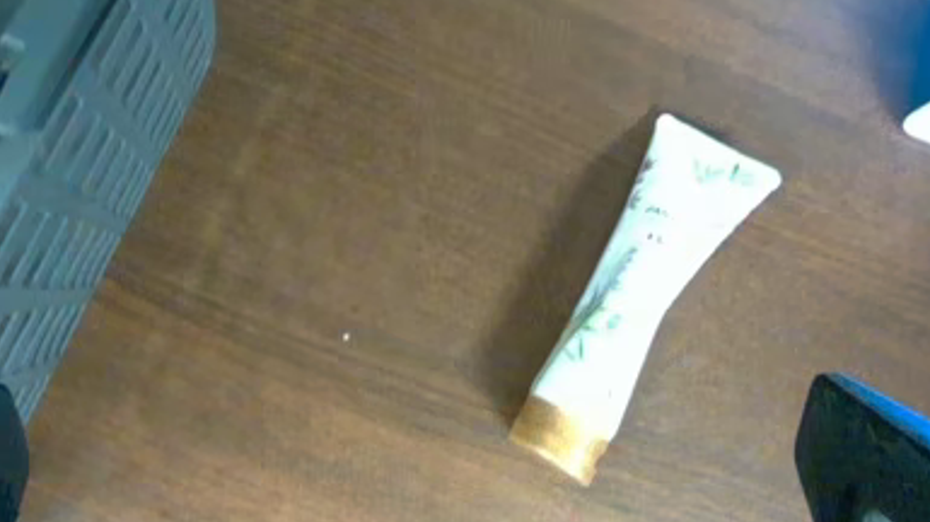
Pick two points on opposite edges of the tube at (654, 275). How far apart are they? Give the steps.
Real size ≈ 20.7 cm
Endpoints: (557, 466), (722, 145)
Apparent size = √((722 − 557)² + (466 − 145)²) = 361 px
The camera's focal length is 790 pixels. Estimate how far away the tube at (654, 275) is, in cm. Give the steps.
Distance from the camera = focal length × real size / apparent size = 790 × 20.7 / 361 = 45.3 cm
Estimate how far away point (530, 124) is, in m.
0.484
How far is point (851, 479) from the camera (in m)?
0.082
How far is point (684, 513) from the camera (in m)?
0.440
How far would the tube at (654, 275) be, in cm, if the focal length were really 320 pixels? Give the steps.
Distance from the camera = focal length × real size / apparent size = 320 × 20.7 / 361 = 18.3 cm
